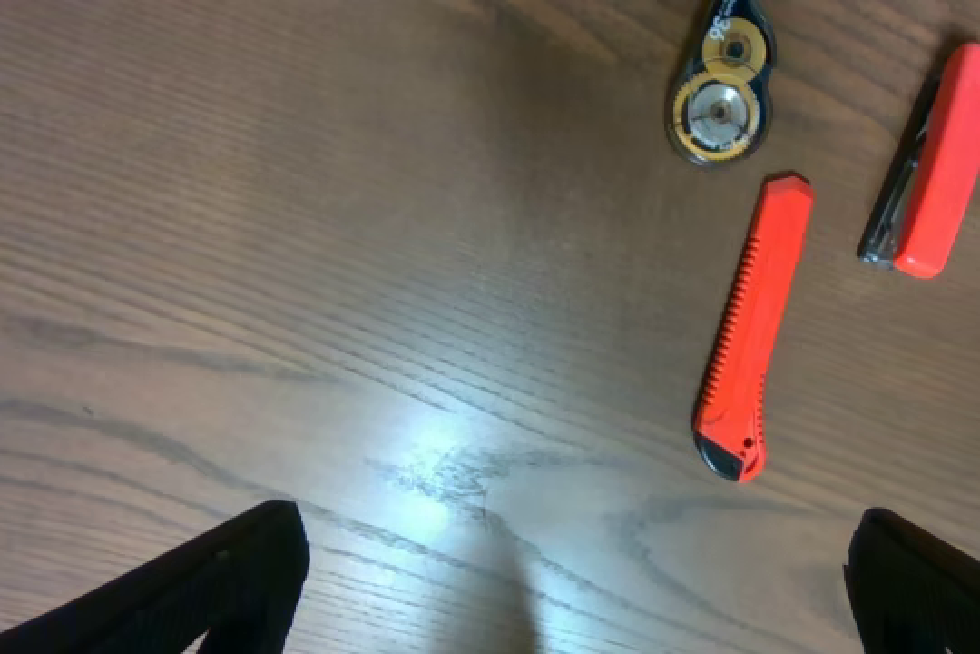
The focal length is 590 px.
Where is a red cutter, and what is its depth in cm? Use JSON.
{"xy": [728, 416], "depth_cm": 28.3}
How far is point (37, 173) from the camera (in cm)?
26.2
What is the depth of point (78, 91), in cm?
25.8
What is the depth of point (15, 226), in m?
0.265
